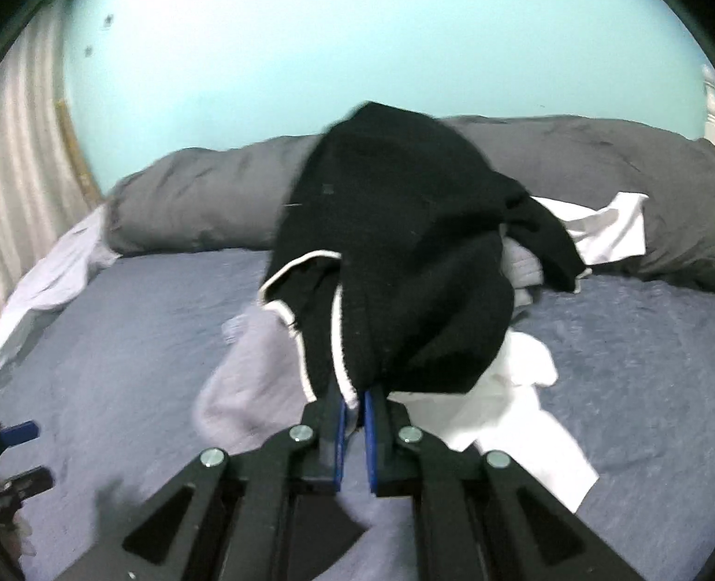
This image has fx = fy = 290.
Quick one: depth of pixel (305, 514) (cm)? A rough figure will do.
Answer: approx. 18 cm
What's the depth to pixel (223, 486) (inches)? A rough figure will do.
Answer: approx. 2 in
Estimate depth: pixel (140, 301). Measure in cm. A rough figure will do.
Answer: approx. 51 cm
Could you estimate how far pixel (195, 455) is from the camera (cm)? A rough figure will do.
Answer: approx. 23 cm
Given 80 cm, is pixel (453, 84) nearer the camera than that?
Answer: yes
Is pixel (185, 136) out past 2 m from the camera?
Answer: no
